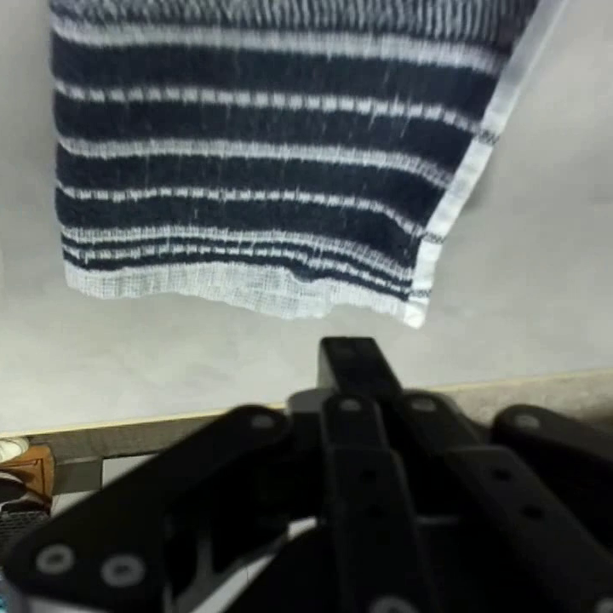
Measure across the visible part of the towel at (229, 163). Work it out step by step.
Actual span: about 15.5 cm
Endpoints: (56, 163), (484, 163)
Span in the image = 484 - 56 = 428 px
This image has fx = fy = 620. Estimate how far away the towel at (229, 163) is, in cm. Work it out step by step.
Distance from the camera = focal length * actual span / span in the image = 620 * 15.5 / 428 = 22.5 cm
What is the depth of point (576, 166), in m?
0.269
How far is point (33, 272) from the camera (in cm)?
27.9
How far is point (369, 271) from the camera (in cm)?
26.9
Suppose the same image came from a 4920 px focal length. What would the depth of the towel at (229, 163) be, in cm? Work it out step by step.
Distance from the camera = focal length * actual span / span in the image = 4920 * 15.5 / 428 = 178.2 cm
